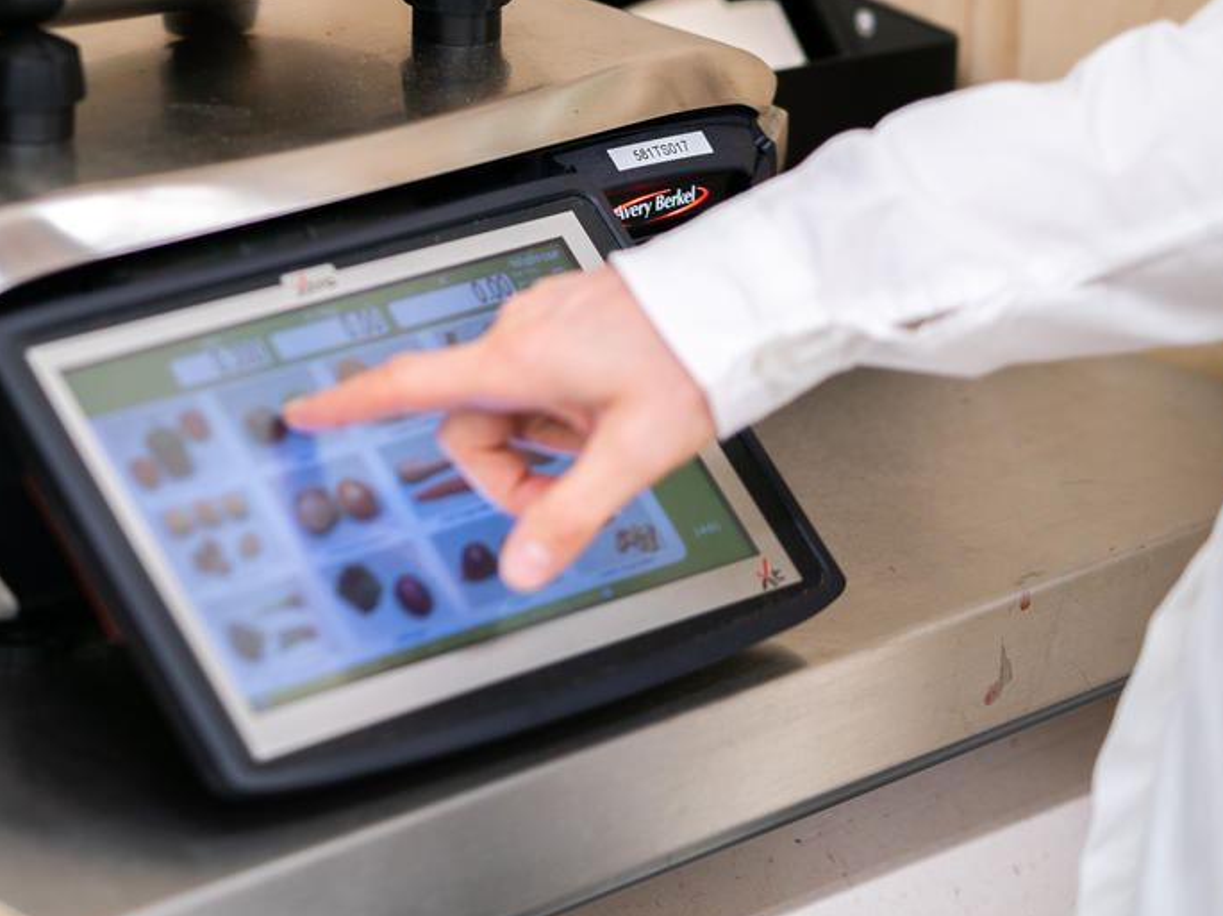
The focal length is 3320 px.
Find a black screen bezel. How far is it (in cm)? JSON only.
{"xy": [399, 731], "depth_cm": 107.6}
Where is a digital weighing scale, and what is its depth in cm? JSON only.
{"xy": [136, 231], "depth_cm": 111.1}
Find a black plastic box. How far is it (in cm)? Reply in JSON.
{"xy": [834, 43], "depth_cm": 165.9}
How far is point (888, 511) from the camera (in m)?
1.32
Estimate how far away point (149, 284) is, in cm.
110.7
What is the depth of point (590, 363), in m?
1.07
